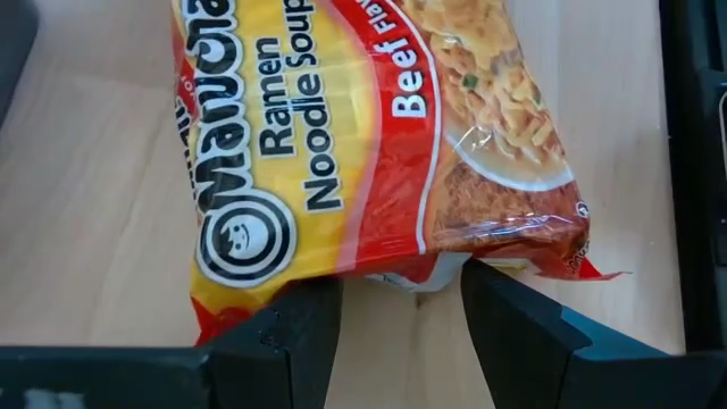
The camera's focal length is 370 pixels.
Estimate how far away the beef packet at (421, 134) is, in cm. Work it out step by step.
Real size ≈ 9.4 cm
Edges: (188, 171), (548, 115)
Apparent size = sqrt((548 - 188)^2 + (171 - 115)^2) = 364 px
Distance from the camera = focal length * real size / apparent size = 370 * 9.4 / 364 = 9.6 cm
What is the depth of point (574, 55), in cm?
15.6
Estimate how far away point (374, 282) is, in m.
0.122
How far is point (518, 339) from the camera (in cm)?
7.3
